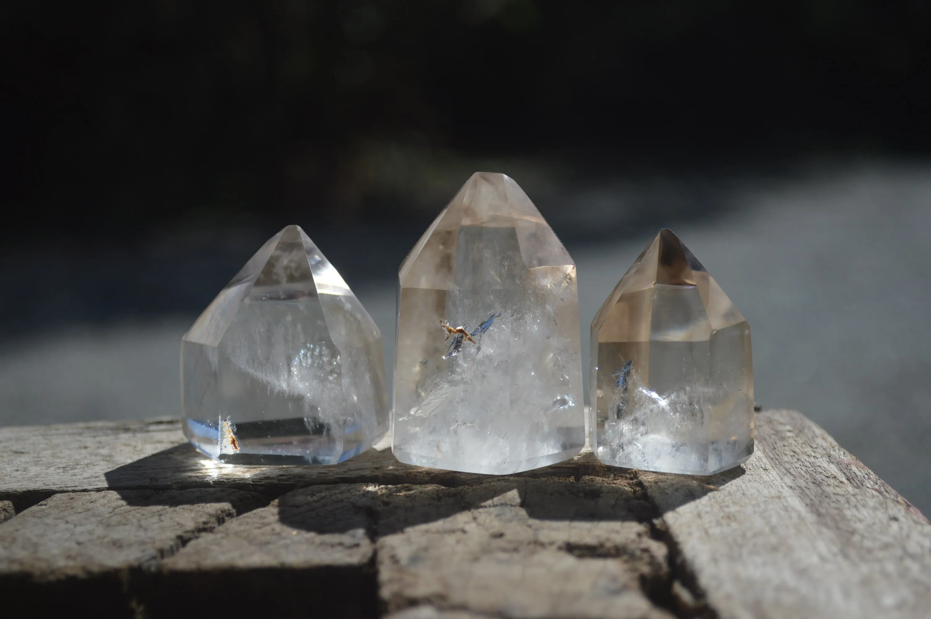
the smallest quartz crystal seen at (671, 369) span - 48 mm
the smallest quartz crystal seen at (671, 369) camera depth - 201 mm
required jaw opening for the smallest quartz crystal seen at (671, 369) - 32 mm
